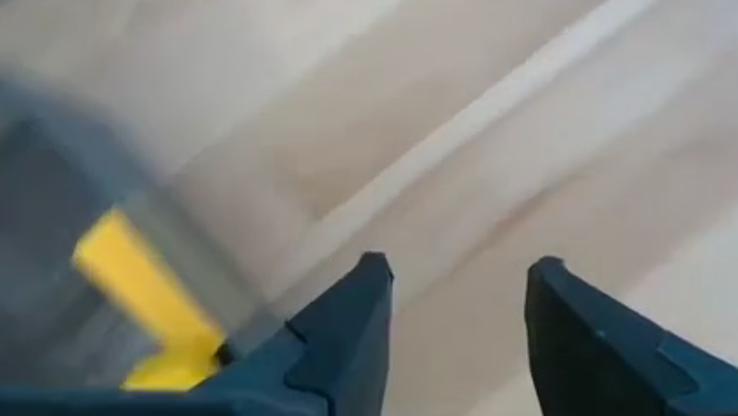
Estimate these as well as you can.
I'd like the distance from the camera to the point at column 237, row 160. 217 millimeters.
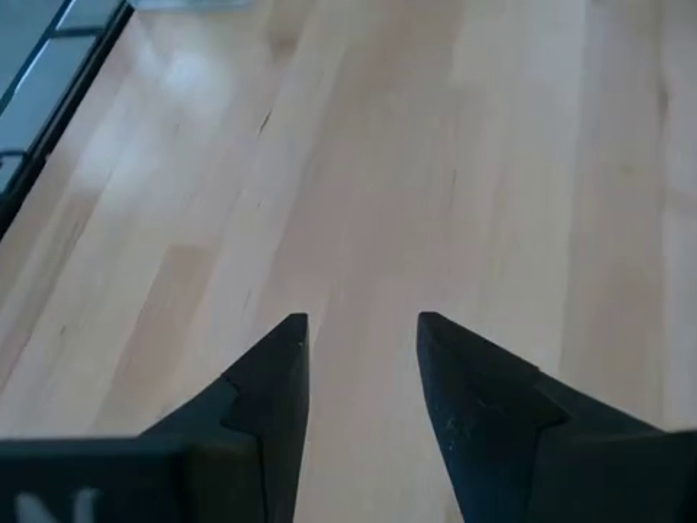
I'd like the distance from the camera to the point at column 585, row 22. 373 millimeters.
